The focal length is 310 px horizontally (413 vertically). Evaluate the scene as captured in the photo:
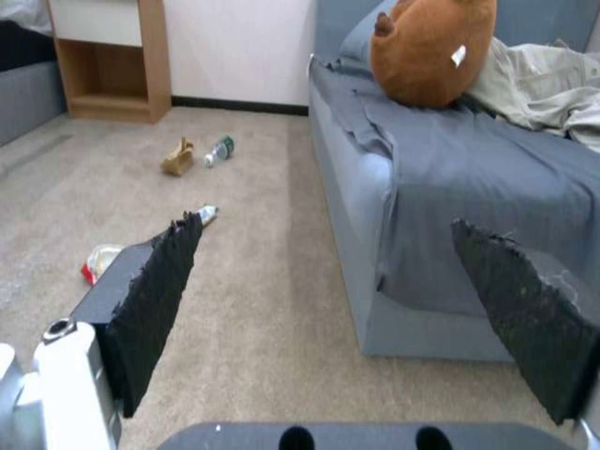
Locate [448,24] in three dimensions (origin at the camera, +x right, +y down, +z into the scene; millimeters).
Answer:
(318, -325, 651)

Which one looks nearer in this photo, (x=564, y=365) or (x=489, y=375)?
(x=564, y=365)

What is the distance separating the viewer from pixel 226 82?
180.8cm

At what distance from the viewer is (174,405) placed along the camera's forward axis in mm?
499

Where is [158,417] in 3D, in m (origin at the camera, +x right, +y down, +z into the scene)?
(-0.226, 0.230, 0.481)

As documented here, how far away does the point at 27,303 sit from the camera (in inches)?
24.68

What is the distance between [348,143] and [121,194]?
0.794 meters

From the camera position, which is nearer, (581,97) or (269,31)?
(581,97)

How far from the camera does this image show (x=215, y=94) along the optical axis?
5.997ft

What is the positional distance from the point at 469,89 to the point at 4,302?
3.614 ft

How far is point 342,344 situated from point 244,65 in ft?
4.963

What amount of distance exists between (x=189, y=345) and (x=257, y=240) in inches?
13.10

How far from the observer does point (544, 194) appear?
0.444m

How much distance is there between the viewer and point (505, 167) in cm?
47.6

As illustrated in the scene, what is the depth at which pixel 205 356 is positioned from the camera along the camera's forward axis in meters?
0.575

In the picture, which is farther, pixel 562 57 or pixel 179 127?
pixel 179 127

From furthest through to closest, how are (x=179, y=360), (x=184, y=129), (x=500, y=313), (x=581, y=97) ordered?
1. (x=184, y=129)
2. (x=581, y=97)
3. (x=179, y=360)
4. (x=500, y=313)

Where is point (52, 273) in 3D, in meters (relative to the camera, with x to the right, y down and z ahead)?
(-0.573, 0.082, 0.697)

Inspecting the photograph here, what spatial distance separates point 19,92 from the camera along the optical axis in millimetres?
1257

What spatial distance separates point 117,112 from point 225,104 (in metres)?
0.580

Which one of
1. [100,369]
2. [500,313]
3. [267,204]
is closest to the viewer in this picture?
[100,369]

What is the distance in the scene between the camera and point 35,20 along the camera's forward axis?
4.347 ft

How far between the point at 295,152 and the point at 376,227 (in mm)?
1011
